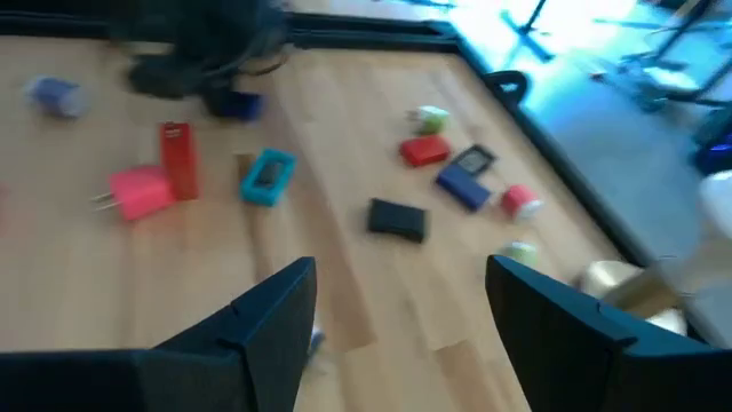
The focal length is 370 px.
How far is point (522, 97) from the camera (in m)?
0.606
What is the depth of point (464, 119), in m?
0.546
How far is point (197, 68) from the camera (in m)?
0.323
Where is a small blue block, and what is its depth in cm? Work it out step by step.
Pixel: (455, 181)
Endpoints: (443, 170), (484, 203)
Size in the image = sqrt((484 - 443)^2 + (203 - 170)^2) = 53 px
Actual size ≈ 6.0 cm
Distance = focal length * actual size / size in the image = 370 * 6.0 / 53 = 41.9 cm
